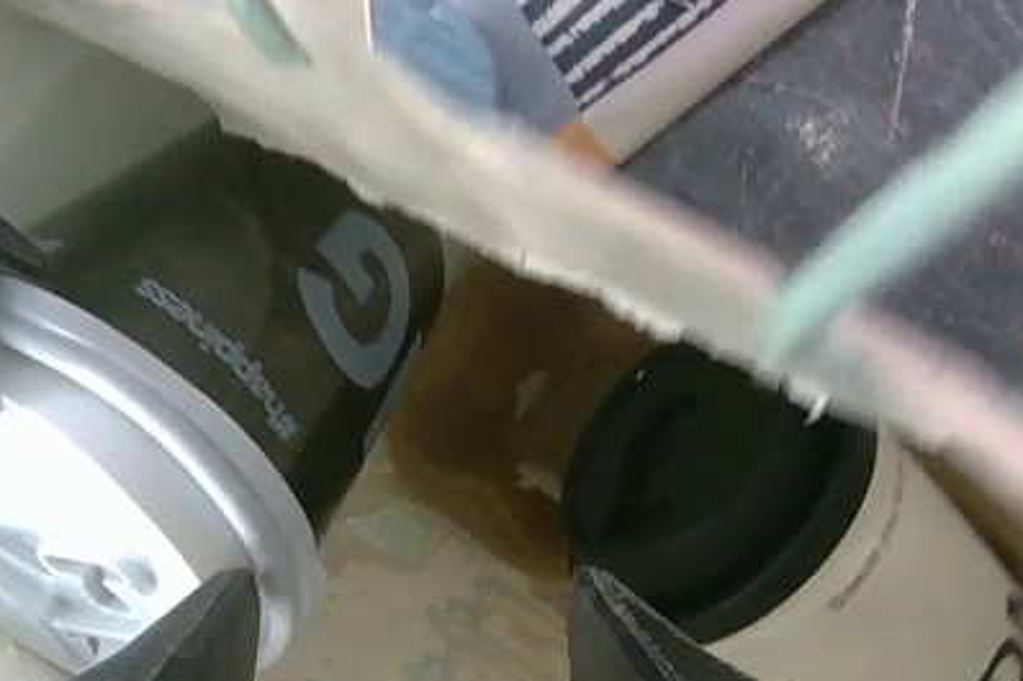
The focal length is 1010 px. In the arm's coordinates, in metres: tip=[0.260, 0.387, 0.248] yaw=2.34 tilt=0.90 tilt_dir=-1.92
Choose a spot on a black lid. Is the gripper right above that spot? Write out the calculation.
Black lid: at (705, 492)
Spot straight below the gripper: (631, 506)
Error right in the picture ≈ 0.019 m
Error up in the picture ≈ 0.005 m
Picture right, in the arm's axes = (cos(yaw), sin(yaw)) = (cos(2.34), sin(2.34)) = (-0.696, 0.718)
Picture up, in the arm's axes = (-sin(yaw), cos(yaw)) = (-0.718, -0.696)
Move = error right * picture right + error up * picture up = 0.019 * (-0.696, 0.718) + 0.005 * (-0.718, -0.696) = (-0.017, 0.010) m
New position = tip + move = (0.260, 0.387) + (-0.017, 0.010) = (0.243, 0.397) m
Distance to move = sqrt((-0.017)^2 + 0.010^2) = 0.01972 m
Lined up (within 0.02 m)? 0.01972 < 0.02, so yes
